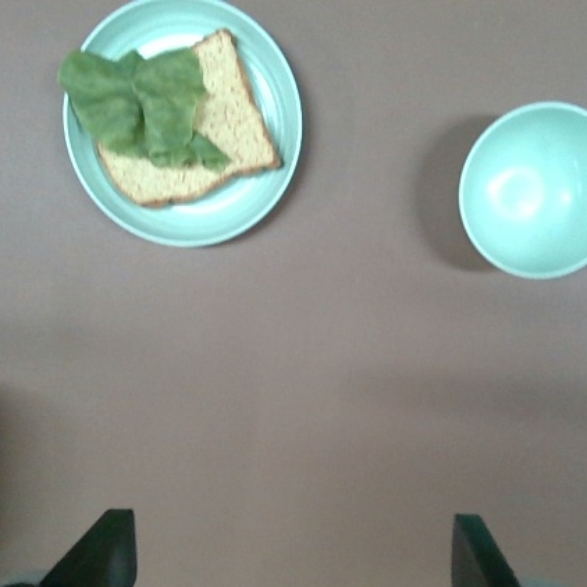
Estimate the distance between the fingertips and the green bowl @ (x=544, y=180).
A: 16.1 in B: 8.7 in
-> A
